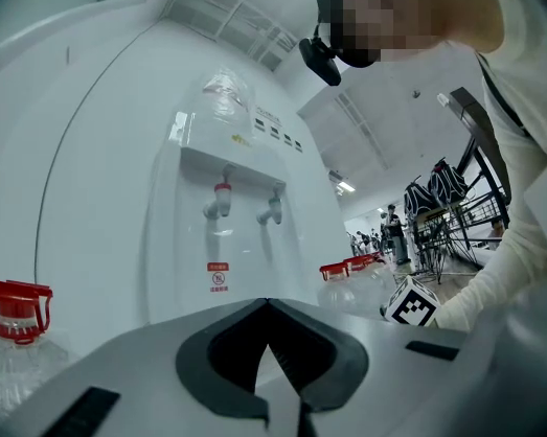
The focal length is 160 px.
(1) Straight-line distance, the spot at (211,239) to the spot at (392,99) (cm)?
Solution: 457.6 centimetres
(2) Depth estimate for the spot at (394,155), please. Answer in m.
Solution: 4.332 metres
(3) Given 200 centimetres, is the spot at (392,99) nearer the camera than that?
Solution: Nope
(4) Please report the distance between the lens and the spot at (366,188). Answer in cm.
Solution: 563.8 centimetres
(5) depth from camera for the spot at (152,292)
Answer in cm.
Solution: 13.4 centimetres
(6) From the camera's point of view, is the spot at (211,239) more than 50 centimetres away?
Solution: Nope
